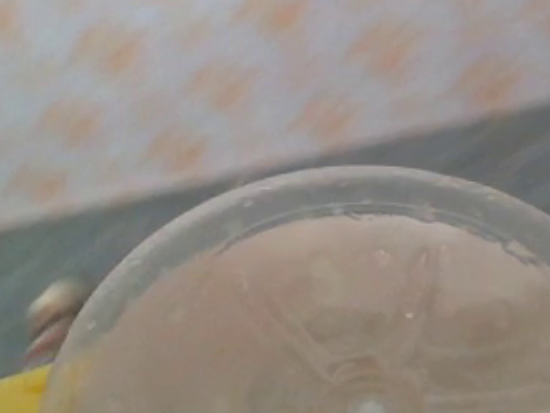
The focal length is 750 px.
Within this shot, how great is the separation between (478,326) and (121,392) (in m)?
0.033

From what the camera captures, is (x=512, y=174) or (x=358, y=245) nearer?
(x=358, y=245)

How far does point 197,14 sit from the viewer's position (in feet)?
1.889

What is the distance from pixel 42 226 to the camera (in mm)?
758

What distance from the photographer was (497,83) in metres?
0.605

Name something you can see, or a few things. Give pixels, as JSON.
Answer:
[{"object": "clear bottle", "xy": [367, 389]}]

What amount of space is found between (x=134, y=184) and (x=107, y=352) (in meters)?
0.670

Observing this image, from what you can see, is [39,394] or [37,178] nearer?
[39,394]

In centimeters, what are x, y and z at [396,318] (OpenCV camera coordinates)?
(1.2, 1.0, 7.1)

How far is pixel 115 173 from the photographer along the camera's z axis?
0.724 meters

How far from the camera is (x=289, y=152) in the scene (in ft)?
2.253

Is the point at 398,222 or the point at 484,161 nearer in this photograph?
the point at 398,222

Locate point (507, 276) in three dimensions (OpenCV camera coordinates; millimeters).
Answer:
(23, 7, 73)

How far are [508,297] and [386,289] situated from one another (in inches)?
0.47

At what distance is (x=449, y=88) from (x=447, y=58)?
0.034m

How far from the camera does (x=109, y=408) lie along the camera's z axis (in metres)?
0.072

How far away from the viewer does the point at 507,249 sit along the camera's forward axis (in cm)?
7.5

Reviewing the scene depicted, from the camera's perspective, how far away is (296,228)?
79mm
